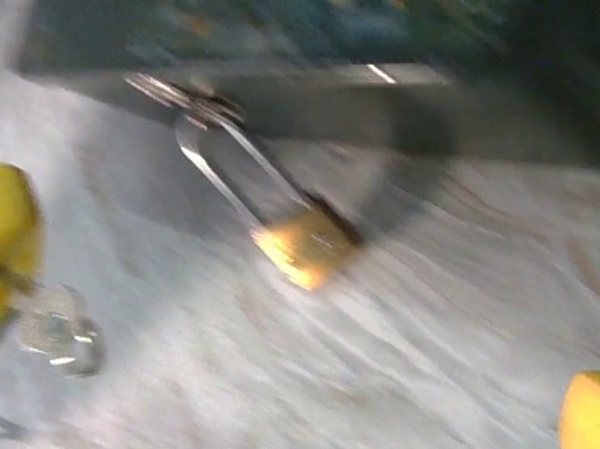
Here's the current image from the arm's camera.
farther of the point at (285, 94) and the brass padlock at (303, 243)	brass padlock at (303, 243)
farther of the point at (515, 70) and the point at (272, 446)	point at (272, 446)
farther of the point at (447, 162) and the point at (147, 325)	point at (147, 325)
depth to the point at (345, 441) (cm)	21.8
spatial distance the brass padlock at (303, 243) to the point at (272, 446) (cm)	7.8
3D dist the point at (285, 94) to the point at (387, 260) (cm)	7.7
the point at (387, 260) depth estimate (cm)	22.0
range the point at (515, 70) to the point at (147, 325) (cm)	23.5
